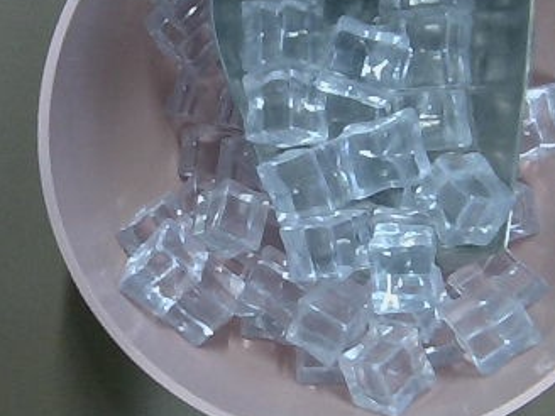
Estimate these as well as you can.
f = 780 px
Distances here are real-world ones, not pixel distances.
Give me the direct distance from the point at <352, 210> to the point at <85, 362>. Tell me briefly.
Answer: They're about 0.147 metres apart.
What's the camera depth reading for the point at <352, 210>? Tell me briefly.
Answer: 0.261 metres, roughly.
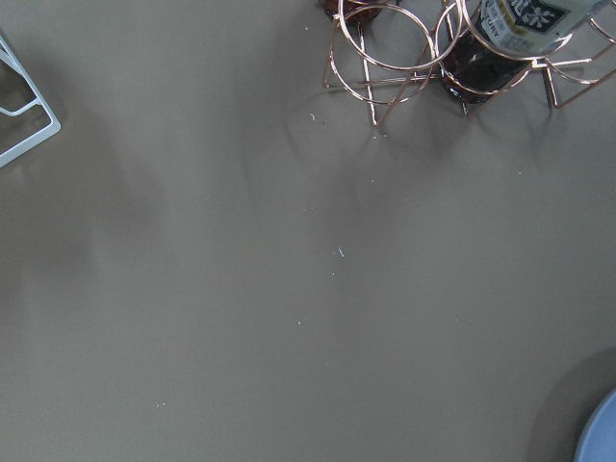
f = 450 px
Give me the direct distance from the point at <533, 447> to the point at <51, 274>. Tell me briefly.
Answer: They're about 0.447 metres apart.
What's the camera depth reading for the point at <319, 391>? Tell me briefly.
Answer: 0.388 metres, roughly.
